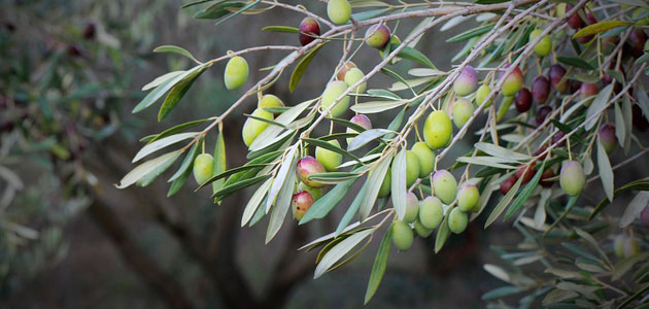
Check whether the width of the unripe olive at column 437, row 130 is under 2 inches. Reply YES or NO.

YES

How far does the narrow green leaf at column 379, row 265 extend at its longest in inches? Roughly is fine. Write numbers in words.

two inches

Tell me the distance from the camera to the silvery green leaf at column 281, row 202. Answer in inches. Roughly is fine. Write numbers in words.

eighteen inches

